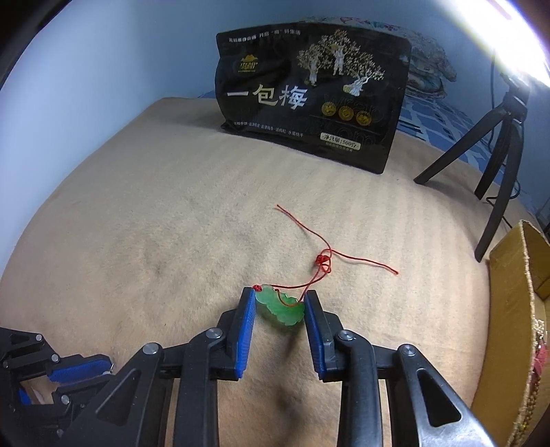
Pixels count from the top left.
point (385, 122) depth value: 17.5 centimetres
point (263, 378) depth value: 10.2 centimetres
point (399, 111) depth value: 16.1 centimetres
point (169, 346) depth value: 11.2 centimetres
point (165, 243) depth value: 15.9 centimetres
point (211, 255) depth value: 15.3 centimetres
